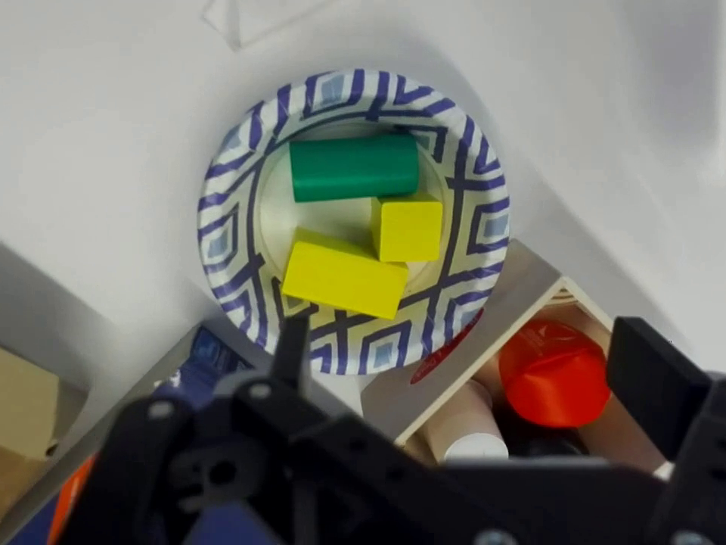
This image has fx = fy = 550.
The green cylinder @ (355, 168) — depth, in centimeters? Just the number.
26.3
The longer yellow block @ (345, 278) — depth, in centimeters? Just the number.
28.4
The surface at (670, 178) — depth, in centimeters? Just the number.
32.5
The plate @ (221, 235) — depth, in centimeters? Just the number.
24.7
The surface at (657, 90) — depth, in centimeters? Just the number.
30.4
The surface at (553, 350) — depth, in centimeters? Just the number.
30.4
